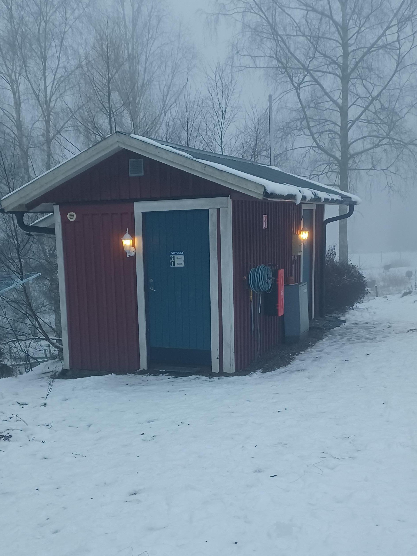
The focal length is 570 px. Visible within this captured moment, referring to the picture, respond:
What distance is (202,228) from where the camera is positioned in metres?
7.73

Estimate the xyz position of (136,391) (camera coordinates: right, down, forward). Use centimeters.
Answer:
(-92, 146, 716)

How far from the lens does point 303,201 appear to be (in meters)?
9.50

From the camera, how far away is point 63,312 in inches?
332

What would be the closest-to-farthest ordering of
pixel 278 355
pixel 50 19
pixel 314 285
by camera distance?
pixel 278 355 < pixel 314 285 < pixel 50 19

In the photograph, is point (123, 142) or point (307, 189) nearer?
point (123, 142)

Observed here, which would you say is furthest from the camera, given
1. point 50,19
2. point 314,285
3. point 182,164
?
point 50,19

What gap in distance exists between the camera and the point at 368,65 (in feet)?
58.4

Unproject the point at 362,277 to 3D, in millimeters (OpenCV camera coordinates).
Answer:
(3900, 10, 14741)

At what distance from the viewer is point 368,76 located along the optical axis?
17.9m

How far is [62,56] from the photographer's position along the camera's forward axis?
17719 mm

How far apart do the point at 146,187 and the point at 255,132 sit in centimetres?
1185

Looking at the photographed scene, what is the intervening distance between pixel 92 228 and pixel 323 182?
1312 centimetres

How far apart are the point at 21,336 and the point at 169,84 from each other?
34.1 ft

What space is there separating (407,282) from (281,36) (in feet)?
53.1

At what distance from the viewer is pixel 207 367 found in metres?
8.01

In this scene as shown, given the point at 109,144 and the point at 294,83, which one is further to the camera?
the point at 294,83

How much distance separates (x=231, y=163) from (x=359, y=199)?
4.87m

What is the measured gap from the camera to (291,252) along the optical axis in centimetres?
1030

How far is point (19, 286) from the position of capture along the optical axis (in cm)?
1190

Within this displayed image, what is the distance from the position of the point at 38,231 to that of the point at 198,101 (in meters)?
12.5

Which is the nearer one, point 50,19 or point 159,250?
point 159,250

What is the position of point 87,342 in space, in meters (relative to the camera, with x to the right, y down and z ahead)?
(-1.81, 0.97, 8.34)
